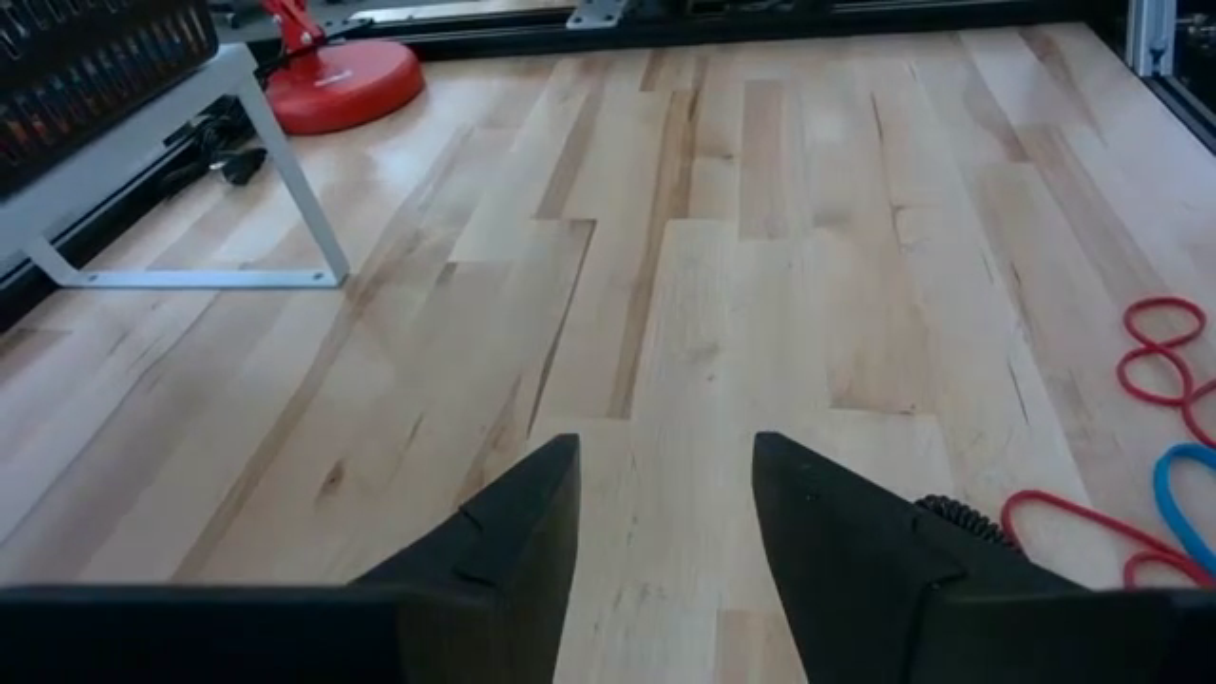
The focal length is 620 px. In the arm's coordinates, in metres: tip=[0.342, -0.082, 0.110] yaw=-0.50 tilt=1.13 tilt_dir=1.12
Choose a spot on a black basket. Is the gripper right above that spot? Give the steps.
Black basket: at (95, 54)
Going straight down, the gripper lands at: (685, 680)
Gap right in the picture ≈ -0.190 m
Gap up in the picture ≈ 0.162 m
Picture right, in the arm's axes = (cos(yaw), sin(yaw)) = (cos(-0.50), sin(-0.50)) = (0.878, -0.479)
Picture up, in the arm's axes = (-sin(yaw), cos(yaw)) = (0.479, 0.878)
Move = gap right × picture right + gap up × picture up = -0.190 × (0.878, -0.479) + 0.162 × (0.479, 0.878) = (-0.089, 0.233) m
Goal = tip + move = (0.342, -0.082) + (-0.089, 0.233) = (0.253, 0.151) m
Distance to move = √((-0.089)² + 0.233²) = 0.249 m
Lined up (within 0.02 m)? 0.249 ≥ 0.02, so no
